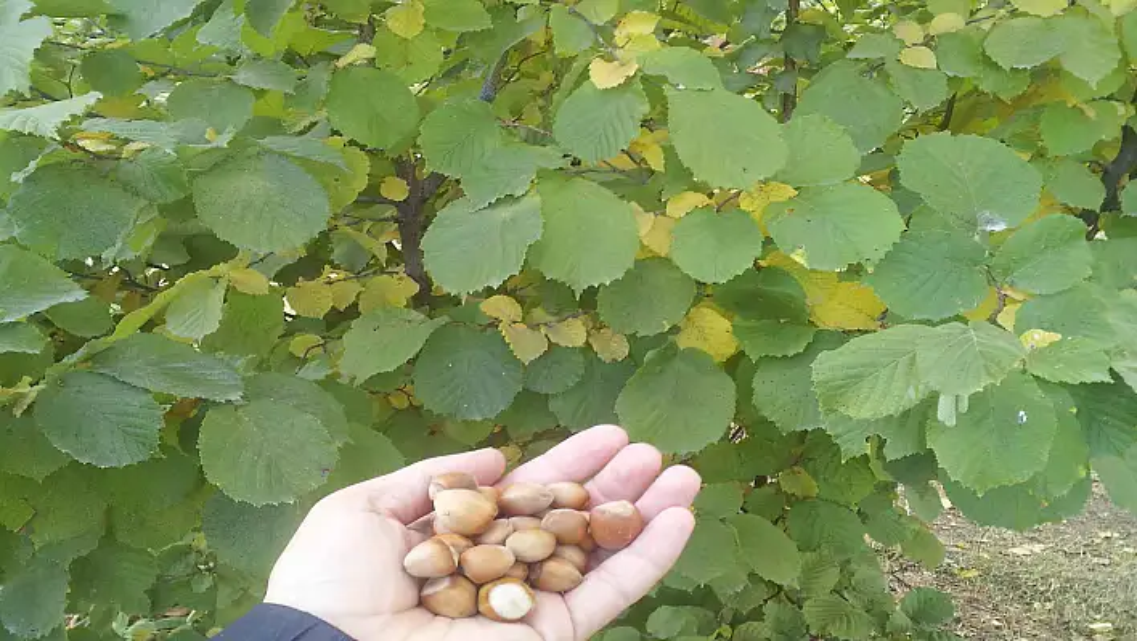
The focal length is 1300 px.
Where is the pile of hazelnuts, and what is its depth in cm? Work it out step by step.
Position in the image: (509, 543)
Endpoints: (403, 566), (641, 518)
Span in the image = sqrt((641 - 403)^2 + (566 - 518)^2) = 243 px
Real span: about 8.6 cm
Depth = focal length * real span / span in the image = 1300 * 8.6 / 243 = 46.0 cm
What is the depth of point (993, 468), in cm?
36.3
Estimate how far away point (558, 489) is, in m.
0.481
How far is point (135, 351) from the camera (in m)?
0.397
